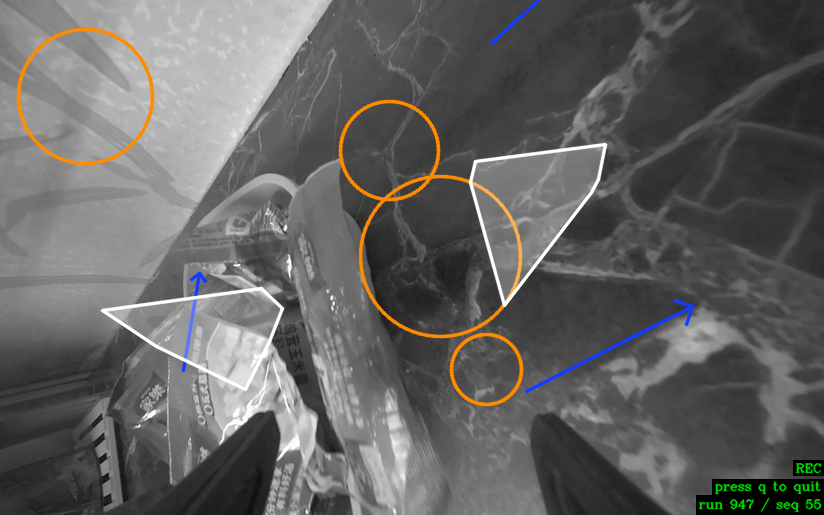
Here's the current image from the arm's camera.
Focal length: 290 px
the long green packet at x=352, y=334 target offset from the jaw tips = Left 1.9 centimeters / up 1.8 centimeters / forward 2.0 centimeters.
